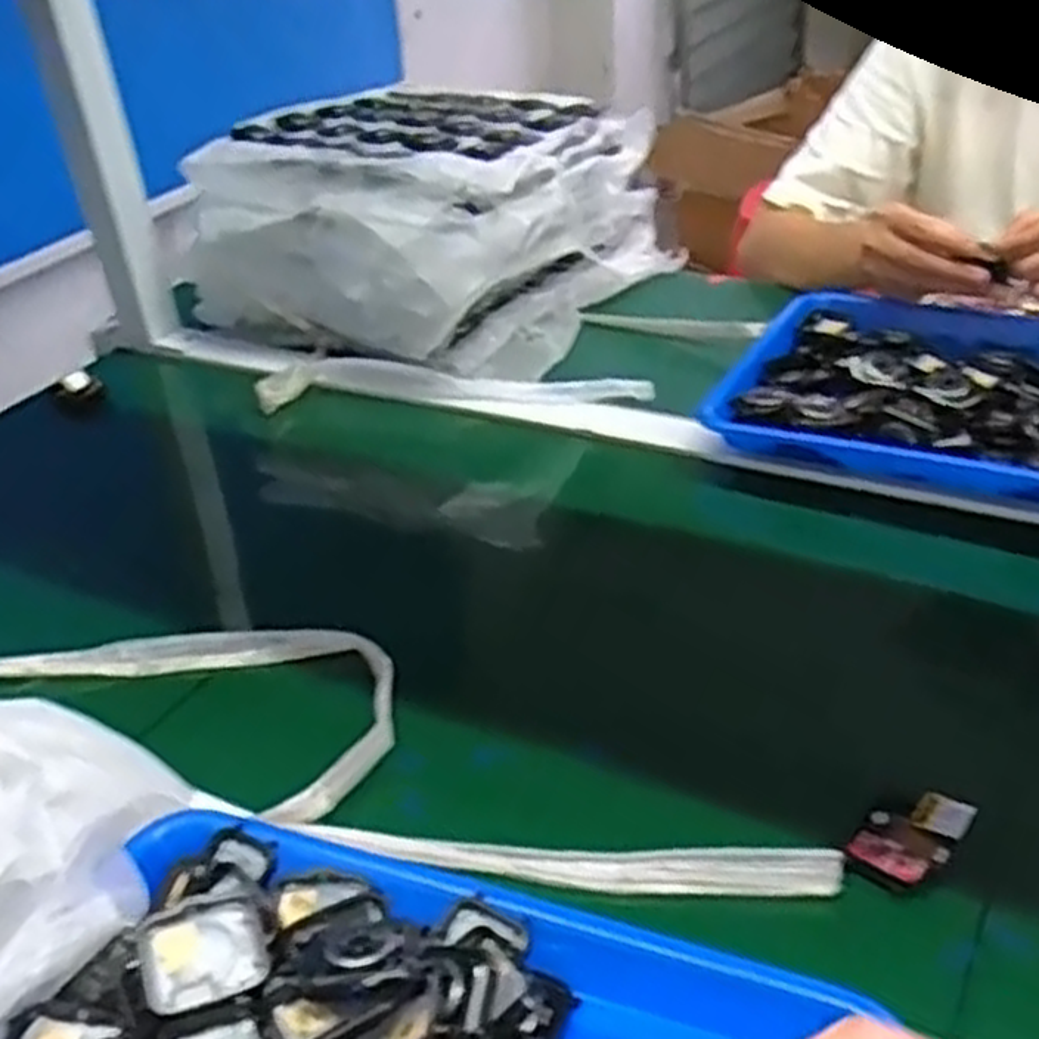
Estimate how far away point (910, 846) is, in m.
0.476
